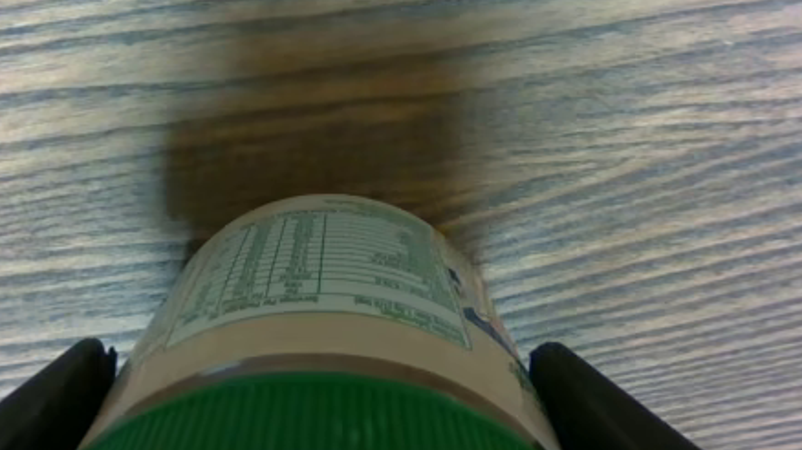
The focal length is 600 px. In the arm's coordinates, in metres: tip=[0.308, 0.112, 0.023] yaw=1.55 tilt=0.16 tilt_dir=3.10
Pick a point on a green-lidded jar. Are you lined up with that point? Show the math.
Green-lidded jar: at (325, 372)
Going straight down, the gripper lands at: (336, 282)
Offset right in the image ≈ -0.001 m
Offset up in the image ≈ 0.021 m (measured parallel to the ground, though from here the point appears below the landing spot)
Image right, in the arm's axes = (cos(yaw), sin(yaw)) = (cos(1.55), sin(1.55)) = (0.021, 1.000)
Image up, in the arm's axes = (-sin(yaw), cos(yaw)) = (-1.000, 0.021)
Move = offset right × image right + offset up × image up = -0.001 × (0.021, 1.000) + 0.021 × (-1.000, 0.021) = (-0.021, -0.001) m
Goal = tip + move = (0.308, 0.112) + (-0.021, -0.001) = (0.287, 0.111) m
Distance to move = √((-0.021)² + (-0.001)²) = 0.021 m
Lined up (within 0.02 m)? 0.021 ≥ 0.02, so no
